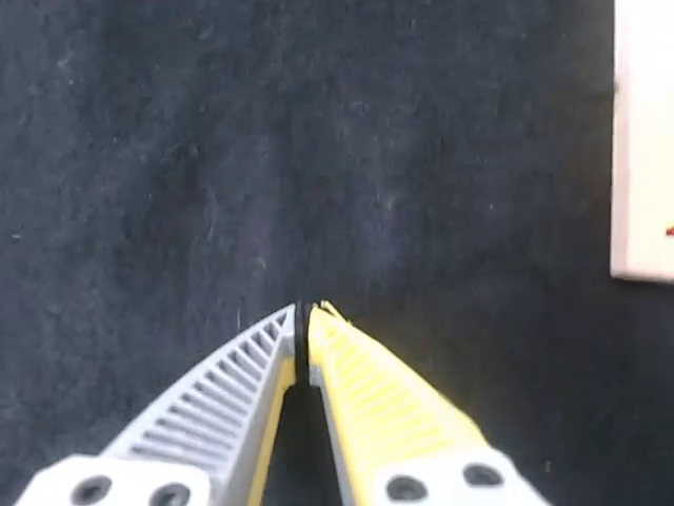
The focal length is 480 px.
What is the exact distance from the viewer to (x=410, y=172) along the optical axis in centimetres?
13.4

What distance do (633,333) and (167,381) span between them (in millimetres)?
125

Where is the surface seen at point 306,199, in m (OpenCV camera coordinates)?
(-0.005, -0.013, 0.133)

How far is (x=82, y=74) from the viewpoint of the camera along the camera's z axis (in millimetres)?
137

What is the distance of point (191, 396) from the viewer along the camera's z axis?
0.305 ft

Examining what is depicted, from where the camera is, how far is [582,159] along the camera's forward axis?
13.3 cm

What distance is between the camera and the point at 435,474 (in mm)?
72

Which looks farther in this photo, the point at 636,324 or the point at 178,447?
the point at 636,324

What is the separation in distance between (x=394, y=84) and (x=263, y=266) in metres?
0.063

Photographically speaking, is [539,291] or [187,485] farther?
[539,291]

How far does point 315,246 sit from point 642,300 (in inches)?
3.52

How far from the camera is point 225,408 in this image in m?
0.091

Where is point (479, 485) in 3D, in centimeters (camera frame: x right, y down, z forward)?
(2.4, 3.7, 7.4)

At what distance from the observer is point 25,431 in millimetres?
128

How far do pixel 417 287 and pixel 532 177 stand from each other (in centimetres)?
4.4

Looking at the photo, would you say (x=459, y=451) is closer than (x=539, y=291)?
Yes

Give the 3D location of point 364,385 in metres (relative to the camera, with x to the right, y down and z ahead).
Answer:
(0.008, 0.027, 0.095)

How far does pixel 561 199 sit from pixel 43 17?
0.157 meters

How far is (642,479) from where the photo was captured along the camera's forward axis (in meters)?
0.126

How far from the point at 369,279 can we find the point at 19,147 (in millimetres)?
105

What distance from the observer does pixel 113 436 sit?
5.02 inches
